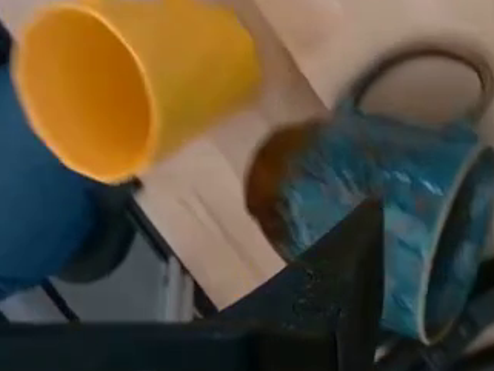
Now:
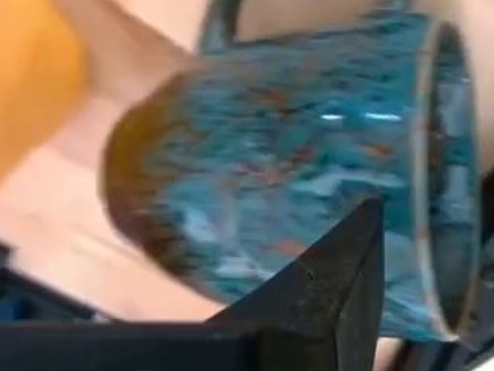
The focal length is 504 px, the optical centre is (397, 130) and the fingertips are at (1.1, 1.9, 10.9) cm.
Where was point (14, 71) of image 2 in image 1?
[224, 82]
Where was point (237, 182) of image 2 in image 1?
[340, 194]
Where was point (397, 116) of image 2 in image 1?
[441, 191]
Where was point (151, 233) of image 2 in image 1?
[272, 204]
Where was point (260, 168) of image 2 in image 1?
[352, 189]
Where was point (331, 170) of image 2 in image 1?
[391, 205]
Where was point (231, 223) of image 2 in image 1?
[321, 217]
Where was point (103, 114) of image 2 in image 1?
[251, 124]
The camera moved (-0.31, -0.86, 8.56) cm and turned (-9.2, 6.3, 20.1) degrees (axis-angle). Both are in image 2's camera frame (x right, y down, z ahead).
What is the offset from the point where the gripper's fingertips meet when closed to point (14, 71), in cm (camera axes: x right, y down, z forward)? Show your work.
Same point in image 1: (224, 82)
Lens distortion: small
With the camera's turn undone = (224, 82) rotated by (9.2, -6.3, -20.1) degrees = (135, 73)
Shift in x = 135 − 14 = 121 px
Pixels from centre = 135 − 397 = -262 px
Depth = (focal length × move right − pixels from centre × move ahead) / shift = (504 × (-0.31) − (-262) × 8.56) / 121 = (-156.24 − (-2242.72)) / 121 = 2086.48 / 121 = 17.2 cm
Right of the camera ≈ -13.3 cm
Down from the camera ≈ -2.0 cm
From the fingertips = (right, down, depth) − fingertips = (-13.3, -2.0, 17.2) − (1.1, 1.9, 10.9) = (-14.4, -3.9, 6.3) cm
Between the fingers? no
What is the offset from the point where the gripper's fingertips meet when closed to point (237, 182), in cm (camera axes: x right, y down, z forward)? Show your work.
Same point in image 1: (340, 194)
Lens distortion: small
With the camera's turn undone = (340, 194) rotated by (9.2, -6.3, -20.1) degrees = (297, 140)
Shift in x = 297 − 237 = 60 px
Pixels from centre = 297 − 397 = -100 px
Depth = (focal length × move right − pixels from centre × move ahead) / shift = (504 × (-0.31) − (-100) × 8.56) / 60 = (-156.24 − (-856)) / 60 = 699.76 / 60 = 11.7 cm
Right of the camera = (x − centre x) × depth / focal length = (237 − 397) × 11.7 / 504 = -3.7 cm
Down from the camera = (y − centre y) × depth / focal length = (182 − 130) × 11.7 / 504 = 1.2 cm
From the fingertips = (right, down, depth) − fingertips = (-3.7, 1.2, 11.7) − (1.1, 1.9, 10.9) = (-4.8, -0.7, 0.8) cm
Between the fingers? maybe
